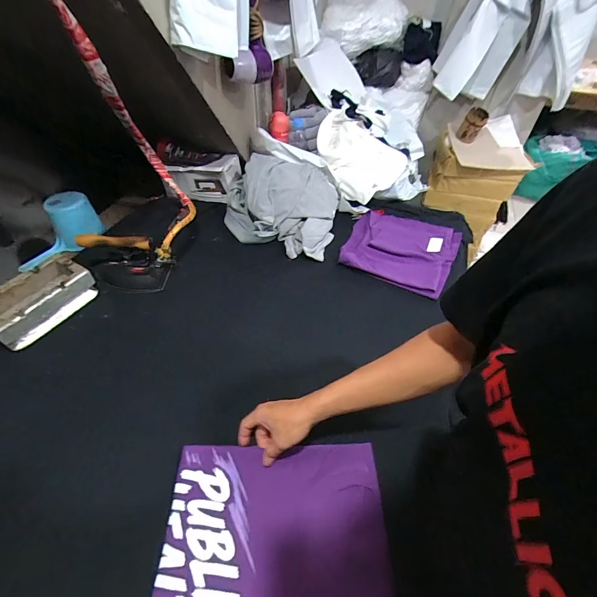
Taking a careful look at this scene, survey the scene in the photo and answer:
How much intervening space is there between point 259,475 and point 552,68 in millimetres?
1698

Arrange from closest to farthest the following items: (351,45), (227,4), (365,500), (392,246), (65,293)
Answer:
(365,500) → (227,4) → (65,293) → (392,246) → (351,45)

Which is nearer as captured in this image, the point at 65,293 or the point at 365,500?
the point at 365,500

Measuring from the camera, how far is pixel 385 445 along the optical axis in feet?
1.995

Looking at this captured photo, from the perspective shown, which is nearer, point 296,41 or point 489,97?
point 296,41

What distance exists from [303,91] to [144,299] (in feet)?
2.821

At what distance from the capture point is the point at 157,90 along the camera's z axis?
814mm

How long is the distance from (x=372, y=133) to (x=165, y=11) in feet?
2.315

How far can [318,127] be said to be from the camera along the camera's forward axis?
111.4cm

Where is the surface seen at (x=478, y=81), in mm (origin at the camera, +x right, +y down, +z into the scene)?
(707, -853, 1301)

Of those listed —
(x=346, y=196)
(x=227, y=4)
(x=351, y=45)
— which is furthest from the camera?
(x=351, y=45)

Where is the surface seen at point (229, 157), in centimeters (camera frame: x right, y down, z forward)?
(-21.7, -43.9, 103.3)

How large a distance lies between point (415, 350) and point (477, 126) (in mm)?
1274

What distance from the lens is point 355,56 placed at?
4.273ft

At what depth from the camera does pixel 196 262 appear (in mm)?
905

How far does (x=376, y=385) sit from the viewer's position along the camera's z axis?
48.7 centimetres

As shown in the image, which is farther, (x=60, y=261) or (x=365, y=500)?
(x=60, y=261)

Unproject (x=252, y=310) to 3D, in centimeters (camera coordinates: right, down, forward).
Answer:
(-11.7, 3.1, 84.7)

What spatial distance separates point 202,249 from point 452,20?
1.281 m

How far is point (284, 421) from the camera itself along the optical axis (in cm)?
50.3

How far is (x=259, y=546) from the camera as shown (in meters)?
0.481

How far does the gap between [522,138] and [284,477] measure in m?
1.712

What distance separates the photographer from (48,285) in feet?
2.570
